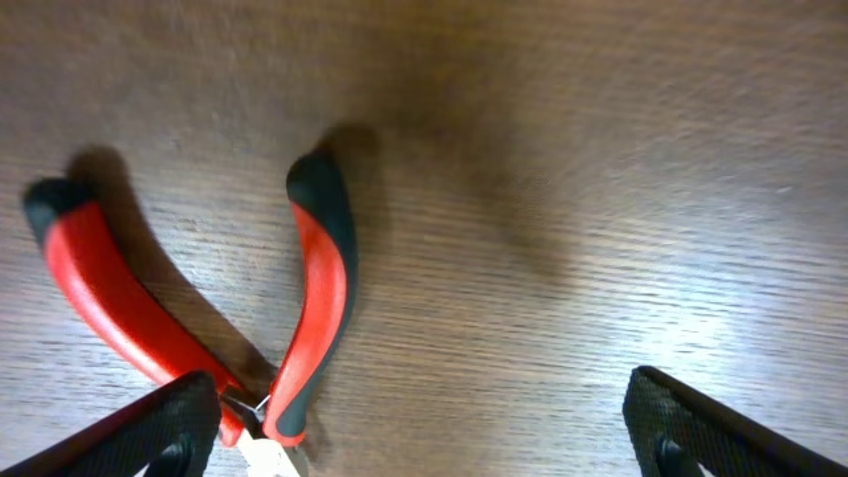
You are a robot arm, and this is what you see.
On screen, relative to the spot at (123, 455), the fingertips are higher.
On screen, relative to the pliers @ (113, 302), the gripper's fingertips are lower.
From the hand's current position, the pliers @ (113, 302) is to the left.
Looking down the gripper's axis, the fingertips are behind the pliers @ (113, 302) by 1.5 centimetres.
